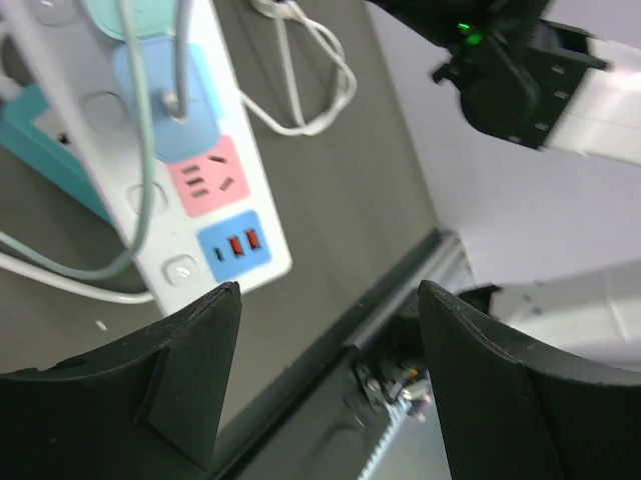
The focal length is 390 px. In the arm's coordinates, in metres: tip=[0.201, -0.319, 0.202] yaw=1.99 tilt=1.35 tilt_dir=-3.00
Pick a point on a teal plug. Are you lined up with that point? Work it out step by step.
Teal plug: pixel (154, 14)
Spot straight below the gripper: (119, 329)
Error right in the picture ~ -0.072 m, after correcting for the viewing angle (in raw pixels, the point is right of the landing spot)
Error up in the picture ~ 0.099 m
Picture right, in the arm's axes = (cos(yaw), sin(yaw)) = (cos(1.99), sin(1.99)) = (-0.407, 0.913)
Picture up, in the arm's axes = (-sin(yaw), cos(yaw)) = (-0.913, -0.407)
Move = error right * picture right + error up * picture up = -0.072 * (-0.407, 0.913) + 0.099 * (-0.913, -0.407) = (-0.061, -0.106) m
Goal = tip + move = (0.201, -0.319) + (-0.061, -0.106) = (0.140, -0.425) m
Distance to move = sqrt((-0.061)**2 + (-0.106)**2) = 0.122 m
Lined up (within 0.02 m)? 0.122 >= 0.02, so no
